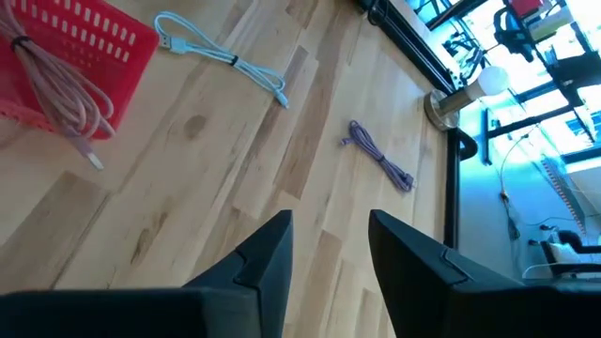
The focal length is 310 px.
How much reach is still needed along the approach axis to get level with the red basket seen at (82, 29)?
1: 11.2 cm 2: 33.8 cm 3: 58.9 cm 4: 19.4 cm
4
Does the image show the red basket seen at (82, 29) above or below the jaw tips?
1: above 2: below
1
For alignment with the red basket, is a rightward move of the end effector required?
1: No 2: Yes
1
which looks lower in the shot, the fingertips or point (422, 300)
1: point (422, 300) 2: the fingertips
1
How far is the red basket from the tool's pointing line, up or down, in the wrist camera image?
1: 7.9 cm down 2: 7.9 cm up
2
